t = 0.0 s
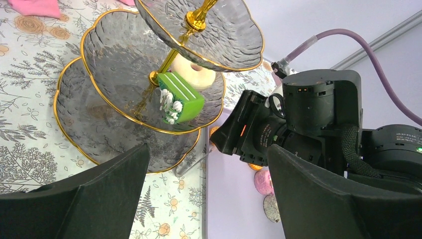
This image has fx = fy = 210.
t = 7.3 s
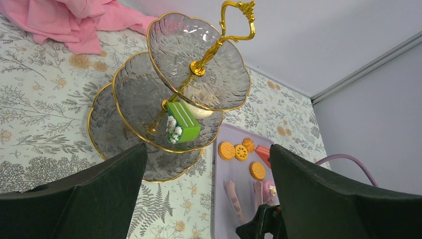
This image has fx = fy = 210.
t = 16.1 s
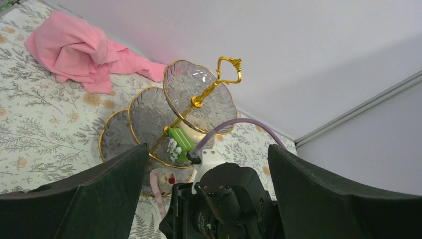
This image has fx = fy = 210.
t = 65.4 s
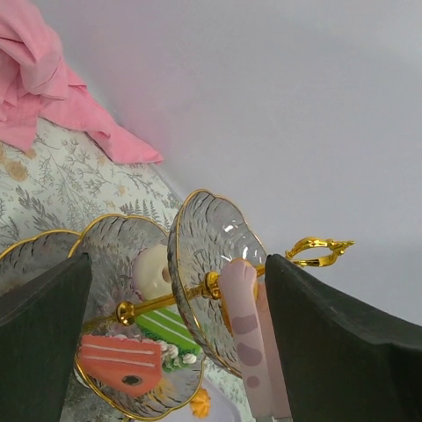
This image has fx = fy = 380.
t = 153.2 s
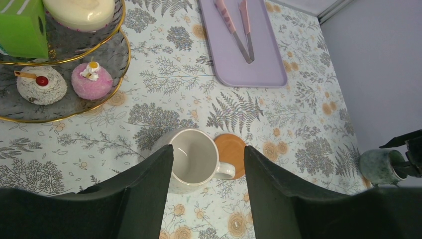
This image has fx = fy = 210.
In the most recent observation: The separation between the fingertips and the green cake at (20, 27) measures 192 millimeters.
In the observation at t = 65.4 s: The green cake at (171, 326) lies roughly 244 millimeters from the fingertips.
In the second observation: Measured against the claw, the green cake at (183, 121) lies left.
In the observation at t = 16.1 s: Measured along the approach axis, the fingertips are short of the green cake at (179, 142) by 154 millimeters.
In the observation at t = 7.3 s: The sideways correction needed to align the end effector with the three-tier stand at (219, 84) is 12 millimeters to the right.
